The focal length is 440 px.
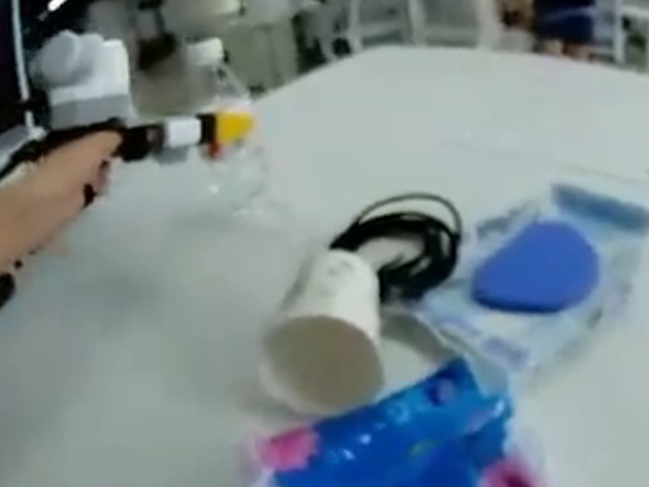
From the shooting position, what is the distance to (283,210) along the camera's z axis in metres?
0.441

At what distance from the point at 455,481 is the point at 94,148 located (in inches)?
12.70

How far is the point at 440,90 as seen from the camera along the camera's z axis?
27.20 inches

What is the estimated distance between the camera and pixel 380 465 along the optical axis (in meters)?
0.182

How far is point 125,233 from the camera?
0.500 m

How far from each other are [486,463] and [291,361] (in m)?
0.111

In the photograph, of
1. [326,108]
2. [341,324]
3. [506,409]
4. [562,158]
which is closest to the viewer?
[506,409]

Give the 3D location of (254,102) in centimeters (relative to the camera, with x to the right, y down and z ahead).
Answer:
(-14.4, -28.6, 84.6)

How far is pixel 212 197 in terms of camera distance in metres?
0.511

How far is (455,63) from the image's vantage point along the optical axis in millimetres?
856

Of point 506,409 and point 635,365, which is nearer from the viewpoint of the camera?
point 506,409

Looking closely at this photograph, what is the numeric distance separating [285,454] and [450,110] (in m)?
0.534

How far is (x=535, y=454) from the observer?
180mm

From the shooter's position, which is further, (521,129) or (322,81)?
(322,81)

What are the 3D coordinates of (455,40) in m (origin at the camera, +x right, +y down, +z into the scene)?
(0.762, -1.316, 2.483)

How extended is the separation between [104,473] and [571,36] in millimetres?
2842

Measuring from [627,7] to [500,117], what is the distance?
2701 millimetres

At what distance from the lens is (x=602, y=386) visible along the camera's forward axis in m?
0.205

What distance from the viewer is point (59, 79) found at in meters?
0.261

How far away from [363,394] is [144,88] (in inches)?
217.88

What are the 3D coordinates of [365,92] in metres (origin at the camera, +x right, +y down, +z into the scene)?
(0.066, -0.271, 0.747)

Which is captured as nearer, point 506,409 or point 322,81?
point 506,409

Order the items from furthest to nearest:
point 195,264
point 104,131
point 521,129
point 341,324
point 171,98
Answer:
point 171,98 → point 521,129 → point 195,264 → point 104,131 → point 341,324
